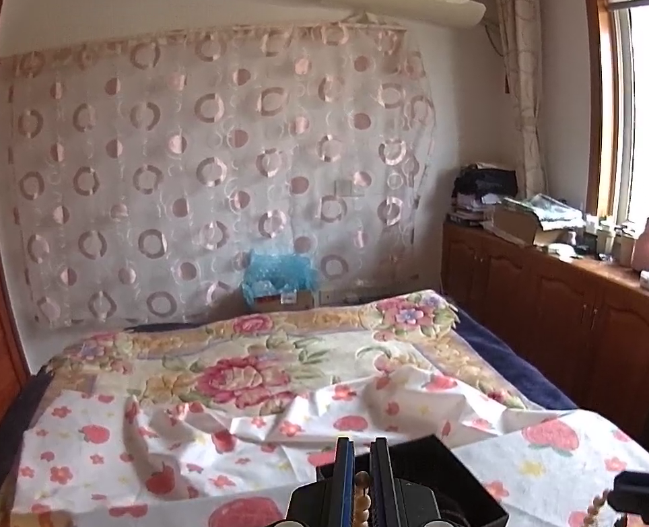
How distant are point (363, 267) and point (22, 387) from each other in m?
1.745

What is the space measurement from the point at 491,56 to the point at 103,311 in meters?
2.614

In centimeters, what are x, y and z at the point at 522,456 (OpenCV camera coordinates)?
(23.0, 21.7, 40.1)

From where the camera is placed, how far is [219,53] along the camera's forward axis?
182.4cm

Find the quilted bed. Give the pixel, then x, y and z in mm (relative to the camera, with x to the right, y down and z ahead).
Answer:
(254, 375), at (-203, 313, 1136)

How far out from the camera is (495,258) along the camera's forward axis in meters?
1.935

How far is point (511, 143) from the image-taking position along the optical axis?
2.159m

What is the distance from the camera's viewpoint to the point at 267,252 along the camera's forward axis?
2.150m

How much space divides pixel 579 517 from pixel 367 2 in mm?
2290

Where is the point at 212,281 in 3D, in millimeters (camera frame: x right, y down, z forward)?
(-576, 79, 2083)

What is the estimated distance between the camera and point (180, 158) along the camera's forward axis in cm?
189.6

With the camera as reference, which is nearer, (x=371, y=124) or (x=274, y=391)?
(x=274, y=391)

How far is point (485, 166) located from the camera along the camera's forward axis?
6.980 ft

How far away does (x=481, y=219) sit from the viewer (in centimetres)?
212.5

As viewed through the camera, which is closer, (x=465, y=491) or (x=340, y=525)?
(x=340, y=525)

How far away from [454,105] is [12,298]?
8.633 ft

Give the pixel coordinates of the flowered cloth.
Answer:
(240, 516)

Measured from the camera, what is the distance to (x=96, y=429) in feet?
2.686

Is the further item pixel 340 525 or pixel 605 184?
pixel 605 184
